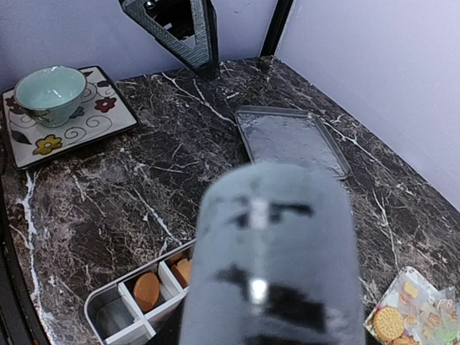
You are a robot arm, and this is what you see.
**The brown cookie seen at 147,285 would vanish from the frame earliest under a pan in which direction, right or left?
A: left
B: right**
B

**If the gripper is at the image centre, which way, left or right, must it move in the image to get away from the brown cookie seen at 147,285?
A: left
B: right**
B

**Someone sharing the camera's viewpoint is told to glance toward the flower-patterned tray seen at 104,115. With 12 o'clock straight ahead, should they glance nearer 9 o'clock or 3 o'clock?
A: 9 o'clock
B: 3 o'clock**
A

